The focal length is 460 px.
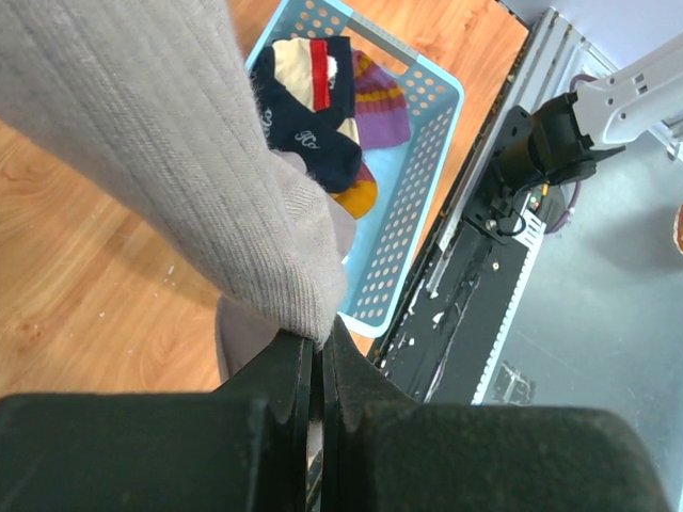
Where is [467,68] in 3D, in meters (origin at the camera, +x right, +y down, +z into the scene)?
(0.169, -0.253, 0.631)

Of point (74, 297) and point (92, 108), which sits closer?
point (92, 108)

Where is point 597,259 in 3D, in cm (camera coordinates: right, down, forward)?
(35.2, 0.5, 65.0)

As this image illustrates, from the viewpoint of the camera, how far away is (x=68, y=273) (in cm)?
38.5

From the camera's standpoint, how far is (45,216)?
0.387 metres

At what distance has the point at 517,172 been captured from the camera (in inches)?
22.35

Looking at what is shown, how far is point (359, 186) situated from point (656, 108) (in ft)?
0.899

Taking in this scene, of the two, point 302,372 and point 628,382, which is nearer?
point 302,372

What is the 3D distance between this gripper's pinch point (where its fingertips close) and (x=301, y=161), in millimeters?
317

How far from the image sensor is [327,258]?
0.396 ft

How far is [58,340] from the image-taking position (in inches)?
14.64

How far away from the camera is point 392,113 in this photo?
0.521m

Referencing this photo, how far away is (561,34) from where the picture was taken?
729 millimetres

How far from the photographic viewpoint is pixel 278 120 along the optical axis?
17.87 inches

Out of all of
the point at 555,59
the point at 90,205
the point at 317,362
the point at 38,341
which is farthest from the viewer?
the point at 555,59

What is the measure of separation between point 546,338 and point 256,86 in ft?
1.485

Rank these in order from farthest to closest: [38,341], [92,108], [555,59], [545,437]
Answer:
[555,59], [38,341], [92,108], [545,437]

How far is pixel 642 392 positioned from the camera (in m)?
0.634

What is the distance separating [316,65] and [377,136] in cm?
10.8

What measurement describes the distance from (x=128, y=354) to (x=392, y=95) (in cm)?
37.8

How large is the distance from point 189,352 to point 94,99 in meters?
0.366

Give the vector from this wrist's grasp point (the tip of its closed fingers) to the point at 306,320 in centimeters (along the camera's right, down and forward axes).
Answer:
(0.0, -0.5, -3.9)

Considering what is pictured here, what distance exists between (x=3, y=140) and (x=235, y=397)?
0.467m

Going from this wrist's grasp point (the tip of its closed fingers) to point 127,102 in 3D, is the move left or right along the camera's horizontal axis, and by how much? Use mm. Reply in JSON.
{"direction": "left", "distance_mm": 30}

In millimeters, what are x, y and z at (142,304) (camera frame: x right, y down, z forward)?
(-179, 44, 404)

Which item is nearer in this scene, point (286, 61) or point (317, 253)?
point (317, 253)

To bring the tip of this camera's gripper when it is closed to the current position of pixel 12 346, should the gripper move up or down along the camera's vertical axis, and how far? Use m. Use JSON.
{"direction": "down", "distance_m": 0.053}
